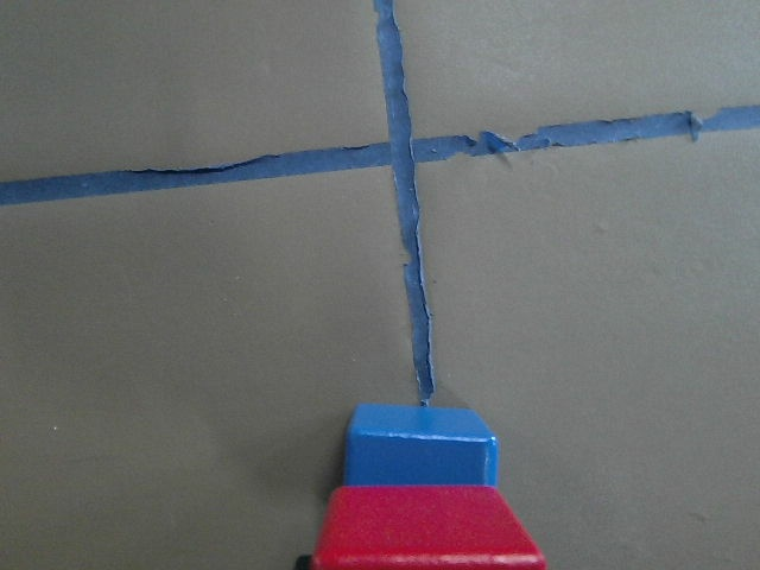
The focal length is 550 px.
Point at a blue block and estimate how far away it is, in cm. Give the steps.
Pixel: (399, 444)
Edge pixels: (347, 444), (498, 444)
Apparent size = 498 - 347 = 151 px
Actual size ≈ 5.0 cm
Depth = focal length × actual size / apparent size = 550 × 5.0 / 151 = 18.2 cm
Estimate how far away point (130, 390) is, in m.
0.229
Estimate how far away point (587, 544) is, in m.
0.228
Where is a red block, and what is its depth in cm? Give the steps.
Pixel: (420, 527)
Edge pixels: (323, 527), (523, 527)
Apparent size = 523 - 323 = 200 px
Actual size ≈ 5.0 cm
Depth = focal length × actual size / apparent size = 550 × 5.0 / 200 = 13.8 cm
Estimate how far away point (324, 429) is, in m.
0.229
